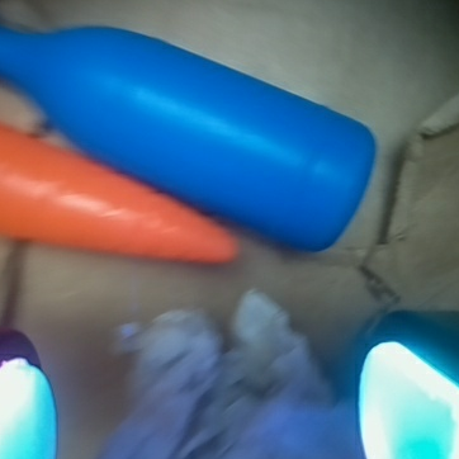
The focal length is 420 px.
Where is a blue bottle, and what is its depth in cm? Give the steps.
Position in the image: (192, 131)
Opposite edges: (117, 169), (171, 46)
Size in the image = sqrt((171 - 117)^2 + (169 - 46)^2) = 134 px
True size ≈ 3.1 cm
Distance from the camera = focal length * true size / size in the image = 420 * 3.1 / 134 = 9.7 cm
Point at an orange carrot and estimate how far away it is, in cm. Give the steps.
Position in the image: (39, 183)
Opposite edges: (29, 240), (59, 146)
Size in the image = sqrt((59 - 29)^2 + (240 - 146)^2) = 99 px
True size ≈ 2.4 cm
Distance from the camera = focal length * true size / size in the image = 420 * 2.4 / 99 = 10.2 cm
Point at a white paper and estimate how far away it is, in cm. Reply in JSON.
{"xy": [222, 411], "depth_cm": 8.3}
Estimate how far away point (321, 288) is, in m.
0.119
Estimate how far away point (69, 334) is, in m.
0.124
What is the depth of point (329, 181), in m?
0.087
